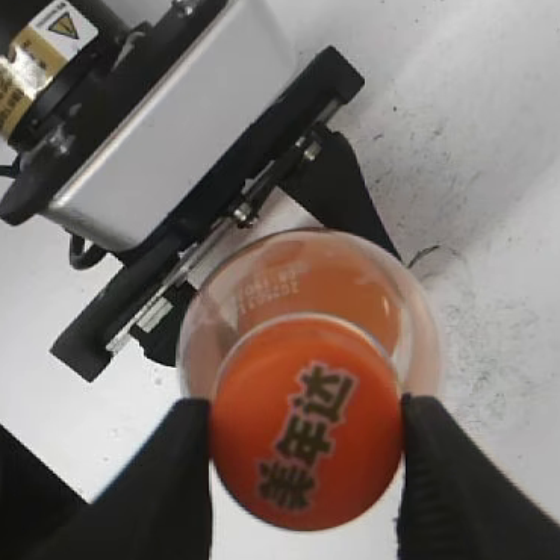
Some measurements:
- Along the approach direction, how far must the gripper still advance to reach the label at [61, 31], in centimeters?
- Roughly 13.2 centimeters
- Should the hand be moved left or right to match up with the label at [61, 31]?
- Left
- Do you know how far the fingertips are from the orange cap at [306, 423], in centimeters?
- Roughly 2.0 centimeters
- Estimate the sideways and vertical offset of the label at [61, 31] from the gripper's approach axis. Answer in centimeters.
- 6.9 centimeters to the left; 5.6 centimeters up
